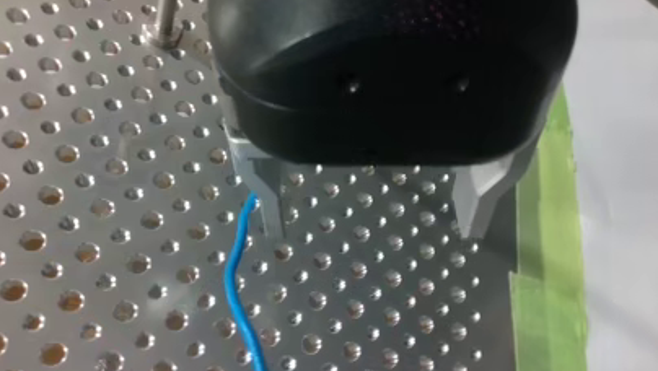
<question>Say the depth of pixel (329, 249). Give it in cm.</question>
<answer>24.5 centimetres</answer>
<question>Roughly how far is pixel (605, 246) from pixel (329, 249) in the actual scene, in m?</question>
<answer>0.200 metres</answer>
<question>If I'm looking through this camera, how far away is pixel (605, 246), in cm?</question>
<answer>32.5 centimetres</answer>
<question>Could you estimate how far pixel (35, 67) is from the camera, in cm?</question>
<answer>22.5 centimetres</answer>
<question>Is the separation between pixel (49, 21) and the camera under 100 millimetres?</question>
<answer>no</answer>
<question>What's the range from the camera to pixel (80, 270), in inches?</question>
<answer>7.8 inches</answer>
